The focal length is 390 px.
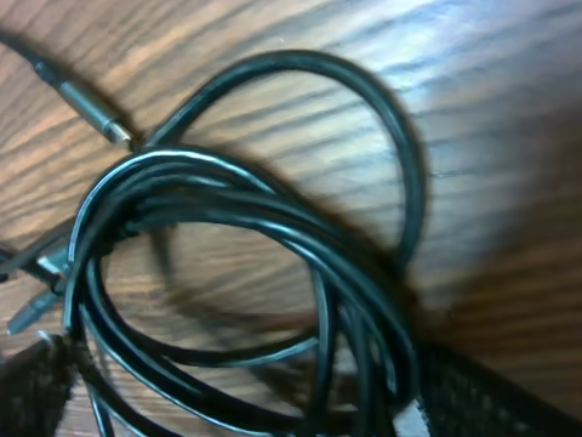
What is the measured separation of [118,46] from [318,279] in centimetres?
9.2

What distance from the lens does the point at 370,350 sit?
94 millimetres

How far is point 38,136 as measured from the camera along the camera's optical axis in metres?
0.14

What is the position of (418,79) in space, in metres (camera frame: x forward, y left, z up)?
(0.088, -0.027, 0.030)

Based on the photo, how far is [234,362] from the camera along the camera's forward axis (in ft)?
0.39

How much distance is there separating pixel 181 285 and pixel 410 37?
97mm

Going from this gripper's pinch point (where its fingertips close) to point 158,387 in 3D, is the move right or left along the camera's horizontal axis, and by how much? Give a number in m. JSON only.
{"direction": "left", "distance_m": 0.030}

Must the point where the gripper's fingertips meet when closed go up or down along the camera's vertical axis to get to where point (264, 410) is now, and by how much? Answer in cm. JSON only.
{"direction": "down", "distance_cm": 2.2}

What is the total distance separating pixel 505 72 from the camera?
82mm

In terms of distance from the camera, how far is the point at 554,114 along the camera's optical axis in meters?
0.08

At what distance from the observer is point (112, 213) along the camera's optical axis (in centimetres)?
10.6

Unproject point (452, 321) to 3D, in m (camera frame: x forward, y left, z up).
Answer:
(0.097, -0.038, -0.024)

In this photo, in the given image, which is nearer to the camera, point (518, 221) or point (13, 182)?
point (518, 221)

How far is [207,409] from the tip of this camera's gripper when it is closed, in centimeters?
3.1

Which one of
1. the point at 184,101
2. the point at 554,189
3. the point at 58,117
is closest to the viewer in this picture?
the point at 554,189

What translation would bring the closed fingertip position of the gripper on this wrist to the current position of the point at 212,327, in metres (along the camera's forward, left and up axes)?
(0.033, 0.017, -0.001)

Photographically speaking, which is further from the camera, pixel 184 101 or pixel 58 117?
pixel 58 117

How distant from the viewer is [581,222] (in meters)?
0.08

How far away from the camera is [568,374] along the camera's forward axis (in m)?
0.09

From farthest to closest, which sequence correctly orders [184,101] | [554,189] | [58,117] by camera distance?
[58,117]
[184,101]
[554,189]

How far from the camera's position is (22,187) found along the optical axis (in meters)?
0.15

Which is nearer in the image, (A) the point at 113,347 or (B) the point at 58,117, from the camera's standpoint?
(A) the point at 113,347

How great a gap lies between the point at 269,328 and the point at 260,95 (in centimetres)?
6.7

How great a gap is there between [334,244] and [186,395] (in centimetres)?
6.5

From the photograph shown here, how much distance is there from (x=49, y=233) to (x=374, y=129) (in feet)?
0.43

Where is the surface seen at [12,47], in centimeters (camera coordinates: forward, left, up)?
(12.9, 9.9, 6.1)
